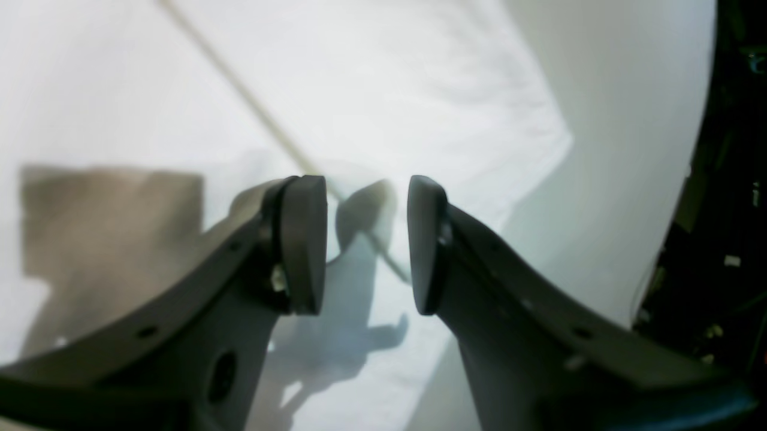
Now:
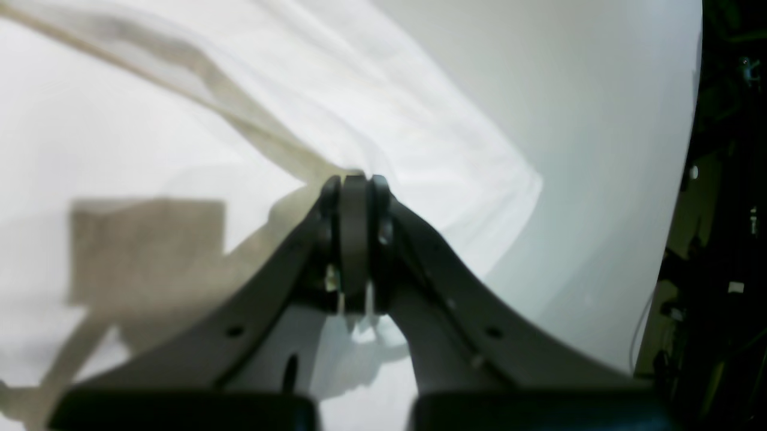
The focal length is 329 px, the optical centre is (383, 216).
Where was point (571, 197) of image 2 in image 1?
[600, 143]
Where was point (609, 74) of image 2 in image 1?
[650, 29]
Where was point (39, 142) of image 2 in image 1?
out of view
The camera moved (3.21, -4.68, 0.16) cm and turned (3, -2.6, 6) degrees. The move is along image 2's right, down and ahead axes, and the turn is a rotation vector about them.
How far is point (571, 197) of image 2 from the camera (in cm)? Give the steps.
In image 1: (600, 143)
Lens distortion: small
Without the rotation = (600, 143) rotated by (-3, 2.6, -6) degrees = (611, 136)
Shift in y = 136 - 197 = -61 px
Pixels from centre = 136 - 216 = -80 px
Depth = (focal length · move down - pixels from centre · move ahead) / shift = (329 · (-4.68) - (-80) · 0.16) / (-61) = (-1539.72 - (-12.8)) / (-61) = -1526.92 / (-61) = 25.0 cm
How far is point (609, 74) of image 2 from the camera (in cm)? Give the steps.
In image 1: (650, 29)
Lens distortion: small
Without the rotation = (650, 29) rotated by (-3, 2.6, -6) degrees = (646, 17)
Shift in y = 17 - 74 = -57 px
Pixels from centre = 17 - 216 = -199 px
Depth = (focal length · move down - pixels from centre · move ahead) / shift = (329 · (-4.68) - (-199) · 0.16) / (-57) = (-1539.72 - (-31.84)) / (-57) = -1507.88 / (-57) = 26.5 cm
